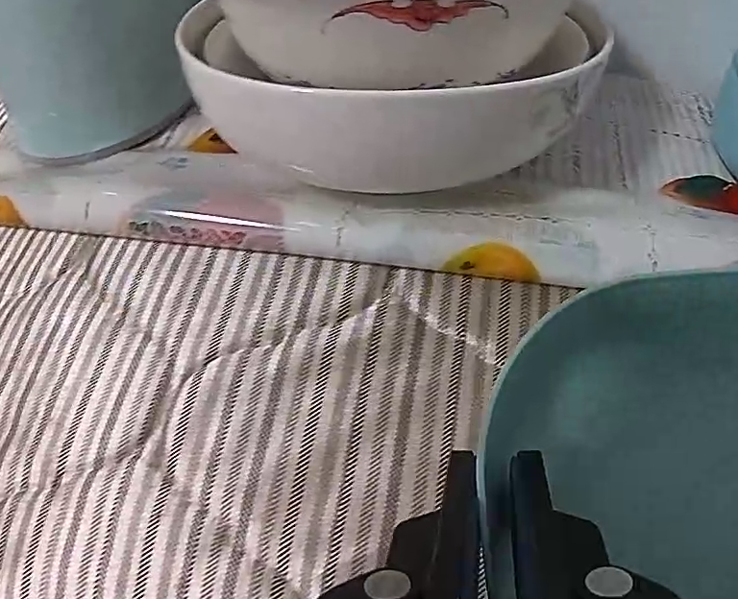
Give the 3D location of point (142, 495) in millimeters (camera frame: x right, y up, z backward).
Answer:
(-84, -68, -193)

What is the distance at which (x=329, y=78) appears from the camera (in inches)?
8.03

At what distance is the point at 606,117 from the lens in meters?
0.310

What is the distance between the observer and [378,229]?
0.231 meters

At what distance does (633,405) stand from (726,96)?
0.731ft

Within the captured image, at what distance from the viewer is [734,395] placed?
13.6 centimetres

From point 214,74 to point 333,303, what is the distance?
10.1 centimetres

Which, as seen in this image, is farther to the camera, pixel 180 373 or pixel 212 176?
pixel 212 176

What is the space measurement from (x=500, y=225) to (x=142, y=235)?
0.513 ft

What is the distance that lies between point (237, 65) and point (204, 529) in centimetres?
17.9

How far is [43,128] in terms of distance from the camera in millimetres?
284

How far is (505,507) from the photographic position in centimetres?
11.0

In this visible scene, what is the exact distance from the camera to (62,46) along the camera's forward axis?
0.251m

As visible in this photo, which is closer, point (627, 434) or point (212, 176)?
point (627, 434)

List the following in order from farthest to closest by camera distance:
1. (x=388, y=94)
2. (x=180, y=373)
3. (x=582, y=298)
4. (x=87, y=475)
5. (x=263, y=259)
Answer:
(x=263, y=259)
(x=180, y=373)
(x=87, y=475)
(x=388, y=94)
(x=582, y=298)

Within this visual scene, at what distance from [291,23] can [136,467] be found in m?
0.165

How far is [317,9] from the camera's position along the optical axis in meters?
0.181

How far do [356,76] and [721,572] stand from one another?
0.635ft

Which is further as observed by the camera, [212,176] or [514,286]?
[212,176]

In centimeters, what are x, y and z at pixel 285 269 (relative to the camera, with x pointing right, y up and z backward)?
(-3.5, 1.3, -24.9)

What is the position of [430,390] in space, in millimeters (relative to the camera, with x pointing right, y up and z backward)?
(22, -33, -212)

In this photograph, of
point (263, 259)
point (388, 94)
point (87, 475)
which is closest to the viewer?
point (388, 94)

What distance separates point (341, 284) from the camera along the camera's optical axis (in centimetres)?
24.3
